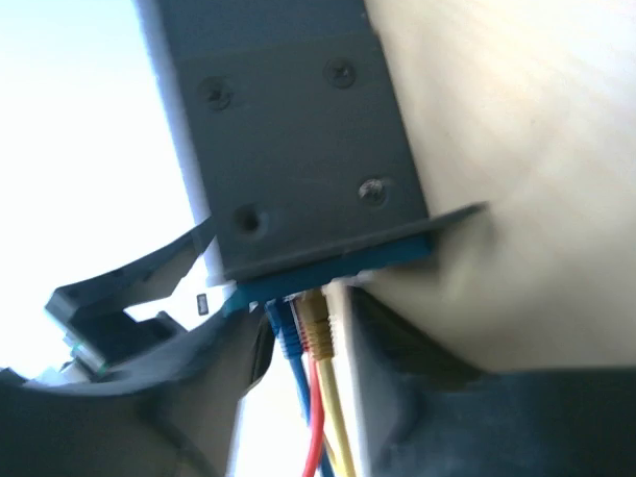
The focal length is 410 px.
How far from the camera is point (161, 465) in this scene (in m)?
0.067

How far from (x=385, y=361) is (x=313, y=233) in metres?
0.032

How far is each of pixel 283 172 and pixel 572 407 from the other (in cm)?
7.3

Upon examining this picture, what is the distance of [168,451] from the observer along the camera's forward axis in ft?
0.230

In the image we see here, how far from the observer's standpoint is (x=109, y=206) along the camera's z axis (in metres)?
0.615

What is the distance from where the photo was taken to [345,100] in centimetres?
9.7

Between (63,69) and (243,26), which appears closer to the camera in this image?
(243,26)

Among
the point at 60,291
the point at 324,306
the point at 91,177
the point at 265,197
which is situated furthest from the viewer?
the point at 91,177

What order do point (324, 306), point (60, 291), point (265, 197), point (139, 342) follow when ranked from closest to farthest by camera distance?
point (265, 197)
point (324, 306)
point (60, 291)
point (139, 342)

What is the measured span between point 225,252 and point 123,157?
1.816 ft

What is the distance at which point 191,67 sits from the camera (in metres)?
0.093

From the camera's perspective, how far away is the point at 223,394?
0.358ft

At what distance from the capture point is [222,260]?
89mm

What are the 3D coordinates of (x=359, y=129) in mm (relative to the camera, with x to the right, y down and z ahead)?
(10, -25, 97)

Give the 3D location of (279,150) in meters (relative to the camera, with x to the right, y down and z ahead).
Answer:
(-0.009, -0.020, 0.094)

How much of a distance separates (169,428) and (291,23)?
0.301ft

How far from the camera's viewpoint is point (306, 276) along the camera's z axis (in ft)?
0.308

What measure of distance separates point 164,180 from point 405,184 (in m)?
0.588

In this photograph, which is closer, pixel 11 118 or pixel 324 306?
pixel 324 306

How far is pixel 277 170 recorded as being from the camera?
0.305 feet

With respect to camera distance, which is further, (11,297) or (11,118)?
(11,297)

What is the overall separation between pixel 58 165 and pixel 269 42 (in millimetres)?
557

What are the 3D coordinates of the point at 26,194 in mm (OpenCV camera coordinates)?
(-394, -60, 550)
